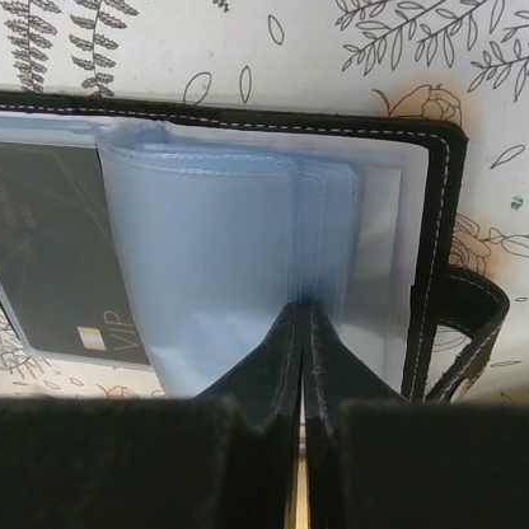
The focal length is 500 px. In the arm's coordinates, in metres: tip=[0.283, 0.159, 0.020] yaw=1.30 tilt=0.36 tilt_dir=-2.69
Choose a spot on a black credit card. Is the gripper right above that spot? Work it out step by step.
Black credit card: at (32, 199)
Where the gripper would land: (309, 297)
Gap right in the image ≈ -0.083 m
Gap up in the image ≈ 0.030 m
Image right, in the arm's axes = (cos(yaw), sin(yaw)) = (cos(1.30), sin(1.30)) = (0.267, 0.964)
Image up, in the arm's axes = (-sin(yaw), cos(yaw)) = (-0.964, 0.267)
Move = gap right * image right + gap up * image up = -0.083 * (0.267, 0.964) + 0.030 * (-0.964, 0.267) = (-0.051, -0.072) m
New position = tip + move = (0.283, 0.159) + (-0.051, -0.072) = (0.232, 0.087) m
Distance to move = sqrt((-0.051)^2 + (-0.072)^2) = 0.088 m
Lined up (within 0.02 m)? 0.088 >= 0.02, so no
